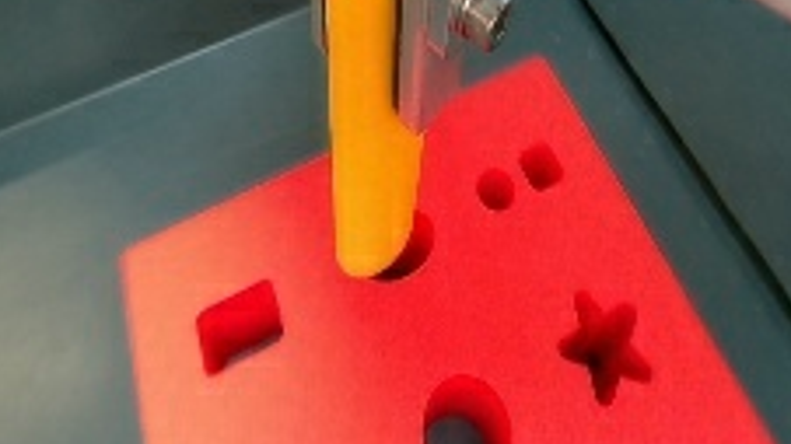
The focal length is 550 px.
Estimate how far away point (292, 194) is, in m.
0.266
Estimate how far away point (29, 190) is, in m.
0.334
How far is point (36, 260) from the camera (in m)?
0.314
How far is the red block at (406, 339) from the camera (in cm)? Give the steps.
Physical size ≈ 24.5 cm
Edges: (134, 339), (708, 339)
Size in the image = 708 − 134 = 574 px
Distance from the camera = focal length × physical size ÷ size in the image = 550 × 24.5 ÷ 574 = 23.5 cm
